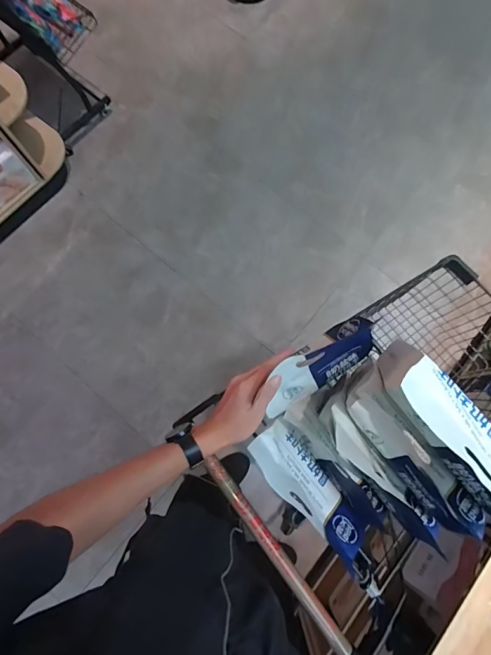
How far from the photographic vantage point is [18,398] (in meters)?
1.424

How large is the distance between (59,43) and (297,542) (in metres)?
2.154

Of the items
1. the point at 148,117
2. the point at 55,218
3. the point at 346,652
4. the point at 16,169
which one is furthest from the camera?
the point at 148,117

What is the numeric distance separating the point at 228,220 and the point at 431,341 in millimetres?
1004

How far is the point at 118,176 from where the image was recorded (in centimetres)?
169.1

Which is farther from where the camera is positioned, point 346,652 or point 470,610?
point 470,610

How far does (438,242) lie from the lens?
160.0 centimetres

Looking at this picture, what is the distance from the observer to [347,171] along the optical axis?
1705 millimetres

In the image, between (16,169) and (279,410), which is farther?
(16,169)

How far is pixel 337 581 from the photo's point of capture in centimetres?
120.2

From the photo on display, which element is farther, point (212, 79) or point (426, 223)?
point (212, 79)

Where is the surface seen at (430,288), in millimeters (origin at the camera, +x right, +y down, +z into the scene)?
(526, -111, 1027)

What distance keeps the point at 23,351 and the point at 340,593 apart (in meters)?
1.471

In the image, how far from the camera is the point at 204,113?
71.30 inches

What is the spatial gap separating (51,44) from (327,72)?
4.219 ft

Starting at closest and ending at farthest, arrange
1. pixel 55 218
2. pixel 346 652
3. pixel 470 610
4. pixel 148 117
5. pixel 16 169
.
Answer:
pixel 346 652 → pixel 470 610 → pixel 16 169 → pixel 55 218 → pixel 148 117

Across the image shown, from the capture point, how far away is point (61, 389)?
1448mm

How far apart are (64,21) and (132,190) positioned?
2.141ft

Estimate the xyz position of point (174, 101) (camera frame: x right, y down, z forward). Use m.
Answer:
(-0.361, -1.143, 1.825)

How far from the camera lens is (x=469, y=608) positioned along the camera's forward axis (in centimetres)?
69.0

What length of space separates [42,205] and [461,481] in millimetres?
1863

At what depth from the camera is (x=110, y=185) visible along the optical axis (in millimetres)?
1681

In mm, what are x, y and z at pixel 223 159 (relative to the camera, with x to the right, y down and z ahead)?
(-107, -820, 1766)
